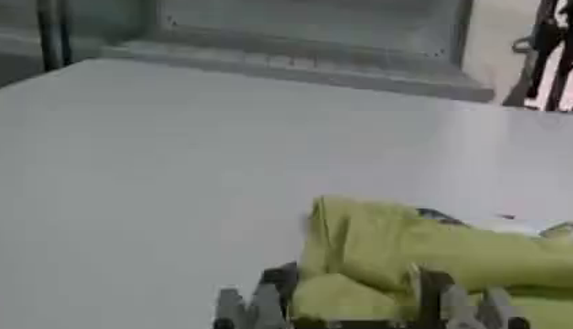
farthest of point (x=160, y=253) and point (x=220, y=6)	point (x=220, y=6)
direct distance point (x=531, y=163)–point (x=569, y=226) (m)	0.148
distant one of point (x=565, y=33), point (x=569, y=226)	point (x=565, y=33)
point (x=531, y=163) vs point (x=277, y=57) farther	point (x=277, y=57)
